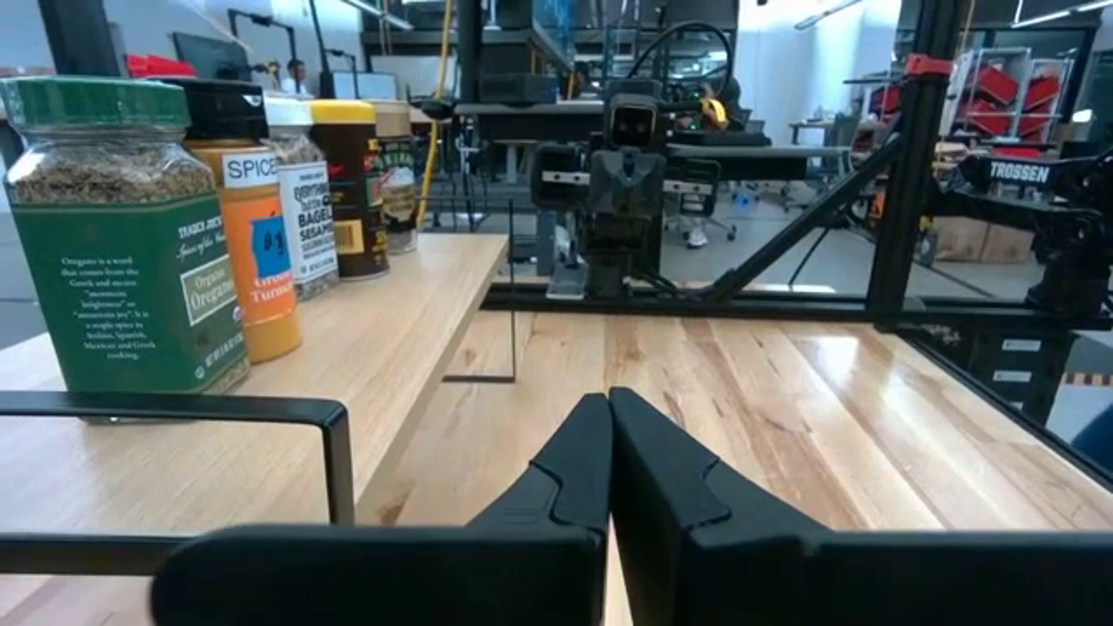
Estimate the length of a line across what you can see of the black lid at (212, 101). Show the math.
Actual size ≈ 2.0 cm
Endpoints: (212, 138), (213, 81)
Size in pixels = sqrt((213 - 212)^2 + (138 - 81)^2) = 57 px
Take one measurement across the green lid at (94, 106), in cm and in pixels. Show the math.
Actual size ≈ 1.3 cm
Endpoints: (94, 78), (95, 125)
Size in pixels = sqrt((95 - 94)^2 + (125 - 78)^2) = 47 px
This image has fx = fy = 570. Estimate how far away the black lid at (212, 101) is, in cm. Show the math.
Distance = focal length * actual size / size in pixels = 570 * 2.0 / 57 = 20.0 cm
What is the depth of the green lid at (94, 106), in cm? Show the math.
Distance = focal length * actual size / size in pixels = 570 * 1.3 / 47 = 15.8 cm
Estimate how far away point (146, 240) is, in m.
0.17
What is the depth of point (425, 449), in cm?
44.5
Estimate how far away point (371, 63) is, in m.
4.76
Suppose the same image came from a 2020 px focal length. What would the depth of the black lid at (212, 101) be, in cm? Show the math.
Distance = focal length * actual size / size in pixels = 2020 * 2.0 / 57 = 70.9 cm
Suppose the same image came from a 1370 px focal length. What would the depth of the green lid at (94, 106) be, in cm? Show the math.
Distance = focal length * actual size / size in pixels = 1370 * 1.3 / 47 = 37.9 cm
